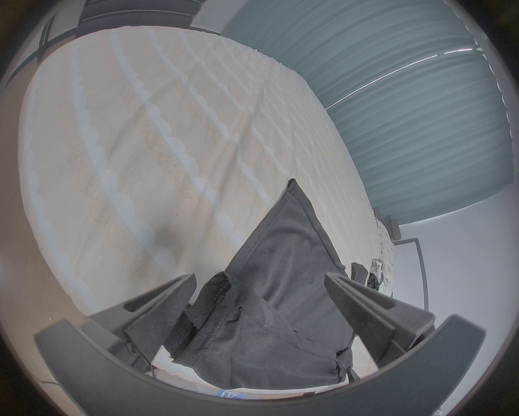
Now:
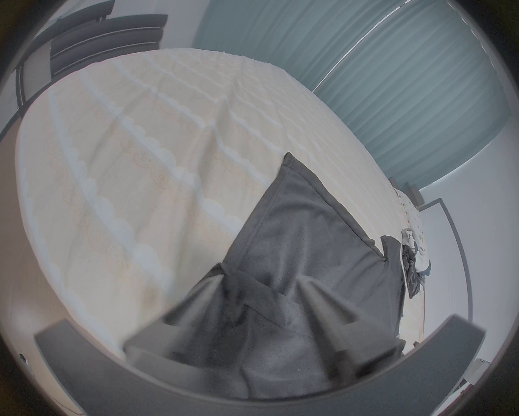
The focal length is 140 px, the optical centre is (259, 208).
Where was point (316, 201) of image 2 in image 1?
[305, 227]
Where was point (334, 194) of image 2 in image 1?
[321, 220]
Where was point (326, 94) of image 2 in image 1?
[337, 115]
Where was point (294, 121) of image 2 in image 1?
[304, 143]
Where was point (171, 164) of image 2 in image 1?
[194, 173]
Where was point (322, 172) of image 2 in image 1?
[316, 199]
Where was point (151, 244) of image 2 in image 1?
[170, 249]
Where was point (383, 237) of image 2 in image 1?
[353, 264]
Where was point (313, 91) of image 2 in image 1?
[327, 109]
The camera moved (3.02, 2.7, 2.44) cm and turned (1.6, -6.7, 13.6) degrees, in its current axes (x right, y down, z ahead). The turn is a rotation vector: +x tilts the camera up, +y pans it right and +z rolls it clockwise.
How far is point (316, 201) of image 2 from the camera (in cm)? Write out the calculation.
Match in image 1: (305, 227)
Lens distortion: small
Without the rotation = (305, 227) rotated by (-1.6, 6.7, -13.6) degrees = (328, 218)
Disparity in y = 218 − 201 = 17 px
Pixels from centre = 218 − 208 = 10 px
Depth = (focal length × move down − pixels from centre × move ahead) / disparity = (140 × 2.7 − 10 × 2.44) / 17 = (378 − 24.4) / 17 = 353.6 / 17 = 20.8 cm
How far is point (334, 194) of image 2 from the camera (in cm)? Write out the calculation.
Match in image 1: (321, 220)
Lens distortion: too large to triangulate
Estimated depth ≈ 27.1 cm
